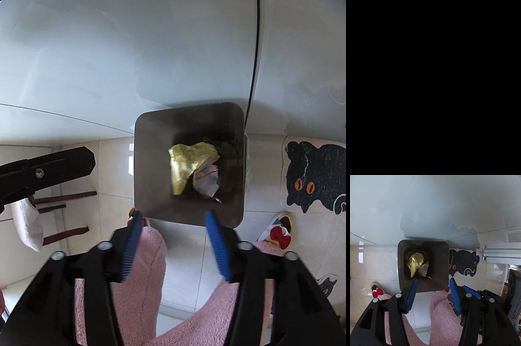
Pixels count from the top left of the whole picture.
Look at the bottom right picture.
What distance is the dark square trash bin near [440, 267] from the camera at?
363 mm
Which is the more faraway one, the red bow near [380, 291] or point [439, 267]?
the red bow near [380, 291]
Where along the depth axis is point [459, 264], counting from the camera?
812 mm
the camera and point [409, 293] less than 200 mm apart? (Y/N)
Y
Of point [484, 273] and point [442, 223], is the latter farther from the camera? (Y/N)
N
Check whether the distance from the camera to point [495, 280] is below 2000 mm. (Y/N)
Y
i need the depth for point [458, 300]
80 mm
